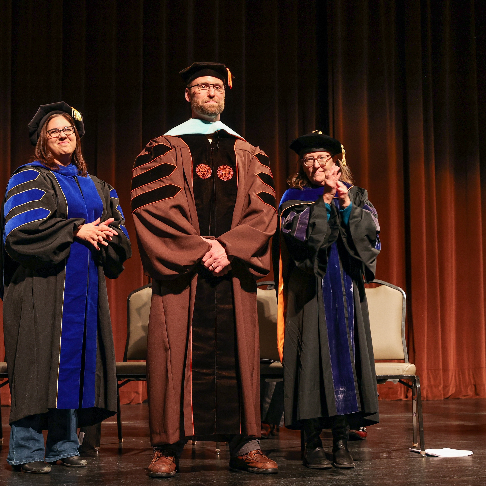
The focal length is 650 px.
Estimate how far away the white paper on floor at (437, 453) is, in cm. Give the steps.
Opposite edges: (410, 450), (471, 451)
Real size ≈ 32.8 cm
Size in pixels = √((471 − 410)² + (451 − 450)²) = 61 px
Depth = focal length × real size / size in pixels = 650 × 32.8 / 61 = 349.5 cm
